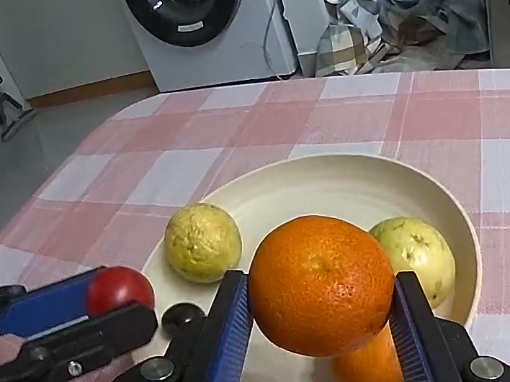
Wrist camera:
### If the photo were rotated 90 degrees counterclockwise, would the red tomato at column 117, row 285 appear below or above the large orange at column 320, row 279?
below

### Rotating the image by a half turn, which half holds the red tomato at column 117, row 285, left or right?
right

